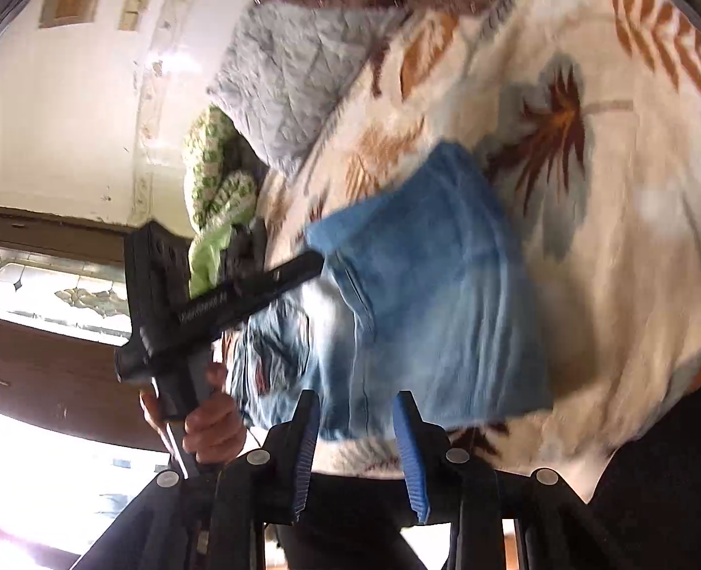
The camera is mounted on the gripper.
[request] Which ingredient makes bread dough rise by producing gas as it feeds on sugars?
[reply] Yeast
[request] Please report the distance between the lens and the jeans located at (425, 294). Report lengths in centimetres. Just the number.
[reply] 19.8
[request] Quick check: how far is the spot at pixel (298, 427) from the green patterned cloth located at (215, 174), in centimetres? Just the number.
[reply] 85.8
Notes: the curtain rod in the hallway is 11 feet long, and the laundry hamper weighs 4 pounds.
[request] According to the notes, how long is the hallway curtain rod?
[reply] The hallway curtain rod is 11 feet long.
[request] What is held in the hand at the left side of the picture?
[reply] It is a black hand-held gripper device.
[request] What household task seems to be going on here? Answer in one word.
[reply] Folding
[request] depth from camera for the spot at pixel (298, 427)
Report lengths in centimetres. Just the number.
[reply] 9.0
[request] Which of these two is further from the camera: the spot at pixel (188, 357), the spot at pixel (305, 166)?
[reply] spot at pixel (305, 166)
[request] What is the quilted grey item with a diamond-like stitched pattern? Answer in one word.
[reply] Pillow
